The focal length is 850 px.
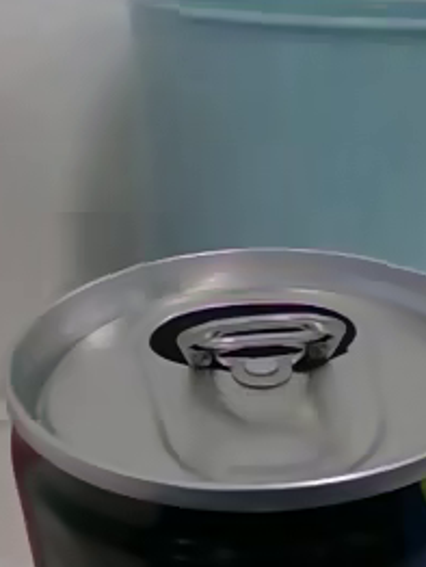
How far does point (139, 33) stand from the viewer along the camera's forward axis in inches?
13.65

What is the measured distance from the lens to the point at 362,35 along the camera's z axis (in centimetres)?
29.2

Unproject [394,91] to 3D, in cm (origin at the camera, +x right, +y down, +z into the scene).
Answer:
(6.6, -6.9, 30.3)

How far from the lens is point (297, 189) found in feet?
1.050

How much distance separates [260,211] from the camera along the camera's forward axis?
327 mm

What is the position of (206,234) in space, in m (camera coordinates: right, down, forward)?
(-0.002, -0.019, 0.342)

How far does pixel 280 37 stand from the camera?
29.6 cm

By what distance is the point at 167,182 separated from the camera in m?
0.349

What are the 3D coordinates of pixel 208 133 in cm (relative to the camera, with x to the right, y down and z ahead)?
(-0.1, -5.7, 32.5)

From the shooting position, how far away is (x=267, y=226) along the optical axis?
0.329 metres

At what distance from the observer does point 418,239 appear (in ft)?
1.103

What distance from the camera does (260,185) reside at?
32.3 centimetres

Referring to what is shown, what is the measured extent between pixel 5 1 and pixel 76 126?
0.220 ft
